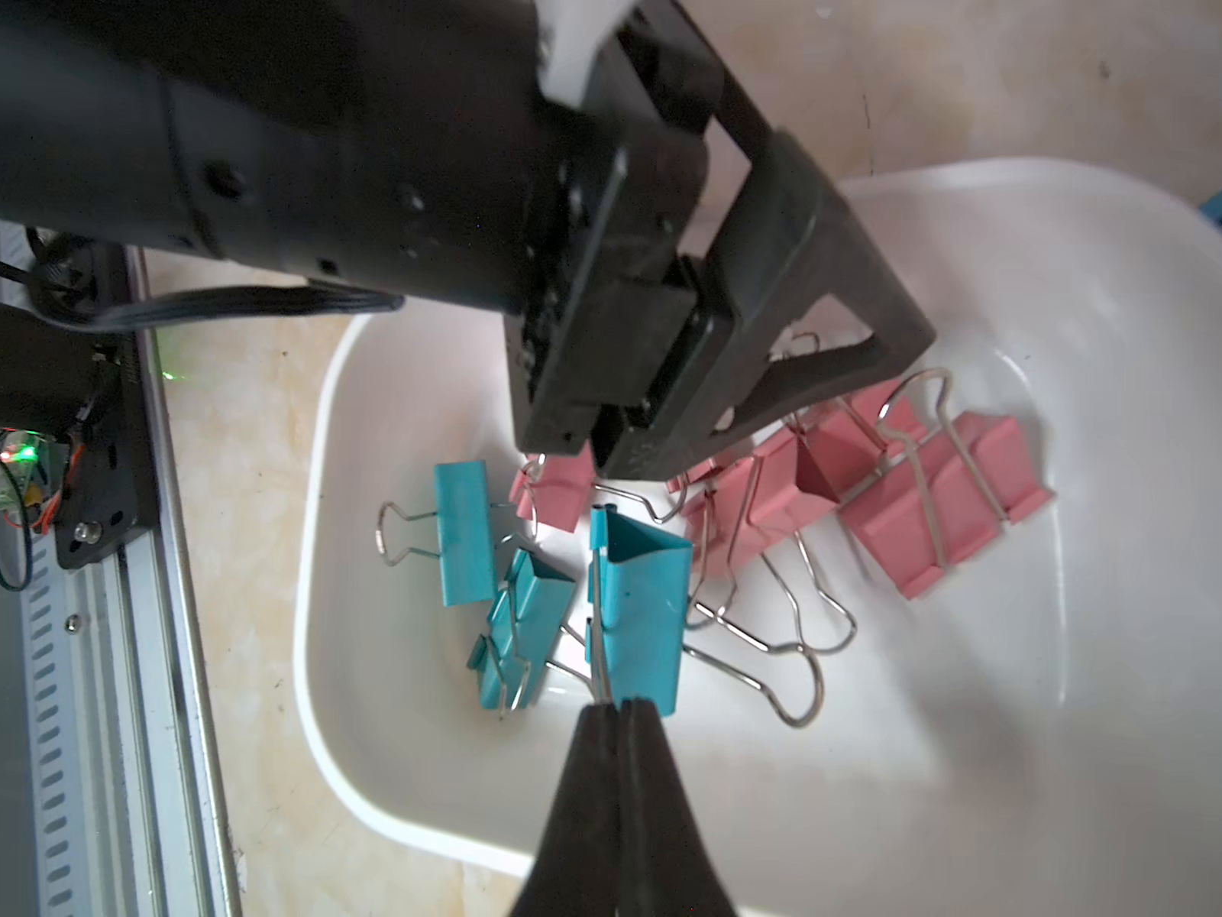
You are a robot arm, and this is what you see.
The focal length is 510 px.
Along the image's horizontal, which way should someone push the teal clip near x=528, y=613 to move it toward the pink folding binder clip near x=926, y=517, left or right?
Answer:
Right.
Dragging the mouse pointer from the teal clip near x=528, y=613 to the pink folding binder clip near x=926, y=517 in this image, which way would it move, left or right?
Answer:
Right.
